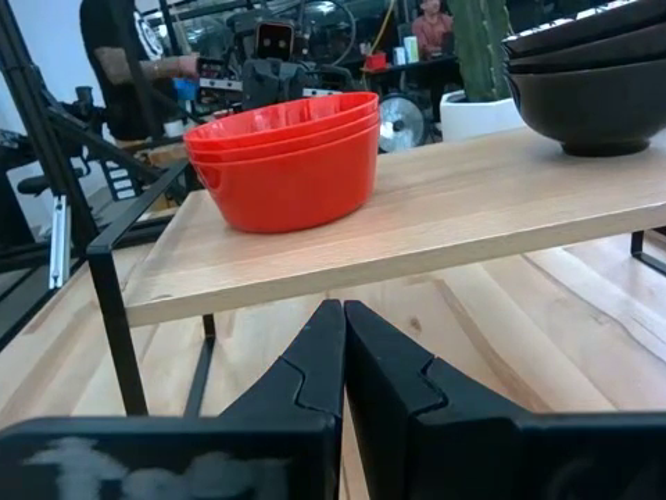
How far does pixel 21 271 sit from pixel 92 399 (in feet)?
1.63

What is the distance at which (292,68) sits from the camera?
1.712 feet

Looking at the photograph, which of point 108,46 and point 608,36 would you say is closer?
point 608,36

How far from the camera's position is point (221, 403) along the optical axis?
35.4 centimetres

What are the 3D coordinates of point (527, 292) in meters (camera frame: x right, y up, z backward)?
(0.178, -0.039, -0.423)

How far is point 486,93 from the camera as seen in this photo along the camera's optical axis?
23.38 inches

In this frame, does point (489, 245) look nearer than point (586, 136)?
Yes

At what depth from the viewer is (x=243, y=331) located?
444 mm

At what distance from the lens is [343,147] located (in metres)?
0.24

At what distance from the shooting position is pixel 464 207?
0.25 metres

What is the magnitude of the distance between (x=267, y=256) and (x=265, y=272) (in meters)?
0.02

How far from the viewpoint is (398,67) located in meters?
3.85

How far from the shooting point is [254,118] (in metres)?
0.32

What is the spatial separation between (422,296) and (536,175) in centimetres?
20.0

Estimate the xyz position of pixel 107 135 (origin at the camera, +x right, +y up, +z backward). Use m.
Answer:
(-0.995, 0.505, -1.934)

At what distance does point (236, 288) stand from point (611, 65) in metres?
0.21

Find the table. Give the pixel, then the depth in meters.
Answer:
[269,278], 0.208 meters

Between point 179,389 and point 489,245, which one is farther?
point 179,389
